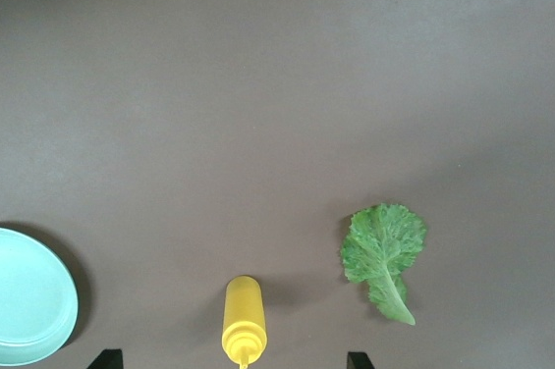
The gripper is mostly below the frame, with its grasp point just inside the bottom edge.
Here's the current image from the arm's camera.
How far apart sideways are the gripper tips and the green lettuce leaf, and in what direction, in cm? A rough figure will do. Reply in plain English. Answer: Seen from the wrist camera, the green lettuce leaf is offset from the fingertips by 17 cm to the right.
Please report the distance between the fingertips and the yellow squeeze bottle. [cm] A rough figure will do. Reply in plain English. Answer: The distance from the fingertips to the yellow squeeze bottle is 23 cm.
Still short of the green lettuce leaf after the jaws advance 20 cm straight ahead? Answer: yes
